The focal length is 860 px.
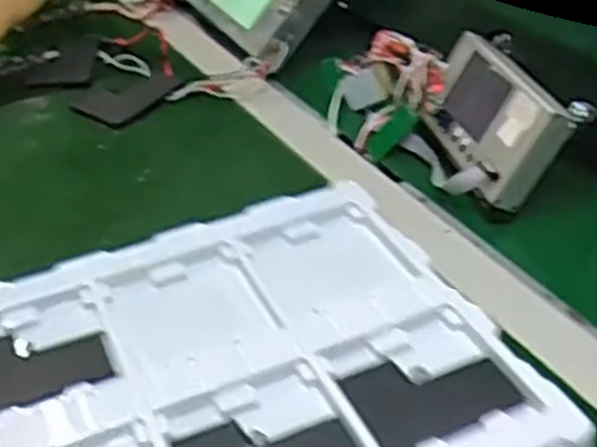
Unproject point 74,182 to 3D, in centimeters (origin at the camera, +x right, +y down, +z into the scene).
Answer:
(-18.7, -3.4, 71.8)

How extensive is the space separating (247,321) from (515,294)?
0.577 feet

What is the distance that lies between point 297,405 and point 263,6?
0.477 metres

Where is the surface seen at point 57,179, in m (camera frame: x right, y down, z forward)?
(-0.201, -0.036, 0.719)

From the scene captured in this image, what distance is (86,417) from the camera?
476mm

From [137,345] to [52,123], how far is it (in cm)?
35.2

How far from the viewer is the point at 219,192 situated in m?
0.704

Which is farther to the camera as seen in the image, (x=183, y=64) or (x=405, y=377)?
(x=183, y=64)

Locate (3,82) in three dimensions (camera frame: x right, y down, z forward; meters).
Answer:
(-0.290, -0.138, 0.850)

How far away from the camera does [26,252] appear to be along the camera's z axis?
25.82 inches

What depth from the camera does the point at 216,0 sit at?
89.2cm

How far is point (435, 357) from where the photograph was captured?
1.651ft

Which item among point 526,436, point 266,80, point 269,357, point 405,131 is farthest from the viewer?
point 266,80

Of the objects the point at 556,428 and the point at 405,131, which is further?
the point at 405,131

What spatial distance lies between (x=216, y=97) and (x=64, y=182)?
17.1 cm

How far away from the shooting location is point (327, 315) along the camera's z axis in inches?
21.16

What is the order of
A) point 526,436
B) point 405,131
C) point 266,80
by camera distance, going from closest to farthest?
point 526,436 → point 405,131 → point 266,80

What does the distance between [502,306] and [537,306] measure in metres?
0.023

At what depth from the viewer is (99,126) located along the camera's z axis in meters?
0.791

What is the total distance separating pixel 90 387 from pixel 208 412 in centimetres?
7.2

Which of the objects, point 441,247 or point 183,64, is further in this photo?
point 183,64

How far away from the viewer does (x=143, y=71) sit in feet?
2.789

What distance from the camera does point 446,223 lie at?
62.7 centimetres
